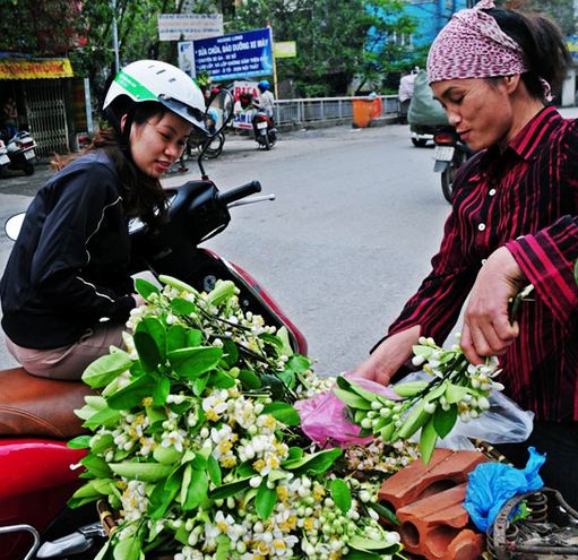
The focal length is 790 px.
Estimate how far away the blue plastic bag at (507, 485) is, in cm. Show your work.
Opposite edges: (470, 517), (545, 456)
Actual size ≈ 18.1 cm
Size in pixels = √((545 − 470)² + (517 − 456)²) = 97 px
Distance from the camera = focal length × actual size ÷ size in pixels = 790 × 18.1 ÷ 97 = 147.4 cm
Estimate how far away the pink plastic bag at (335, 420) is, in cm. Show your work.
Opposite edges: (295, 406), (396, 397)
Actual size ≈ 20.1 cm
Size in pixels = √((396 − 295)² + (406 − 397)²) = 101 px
Distance from the camera = focal length × actual size ÷ size in pixels = 790 × 20.1 ÷ 101 = 157.2 cm
